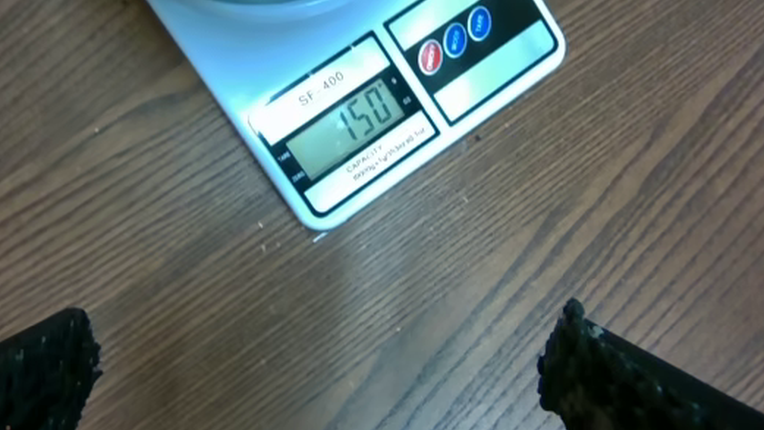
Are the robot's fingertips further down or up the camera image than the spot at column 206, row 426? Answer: The robot's fingertips are further up in the camera image.
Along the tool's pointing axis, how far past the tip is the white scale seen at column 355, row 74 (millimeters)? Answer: It's 137mm.
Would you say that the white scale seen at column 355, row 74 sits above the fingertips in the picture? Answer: Yes.
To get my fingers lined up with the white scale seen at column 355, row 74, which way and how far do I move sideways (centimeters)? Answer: 1.2cm to the right or so.
